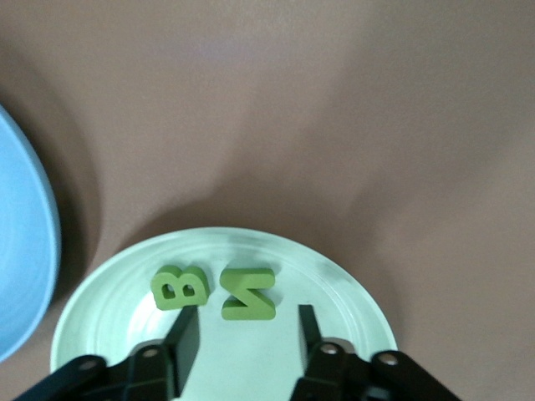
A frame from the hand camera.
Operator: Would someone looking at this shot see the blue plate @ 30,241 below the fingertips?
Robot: No.
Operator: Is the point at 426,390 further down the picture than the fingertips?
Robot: Yes.
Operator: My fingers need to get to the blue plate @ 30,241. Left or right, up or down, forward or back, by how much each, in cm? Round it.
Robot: Left 12cm; up 3cm; forward 2cm.
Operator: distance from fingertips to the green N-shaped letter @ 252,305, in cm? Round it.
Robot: Roughly 2cm.
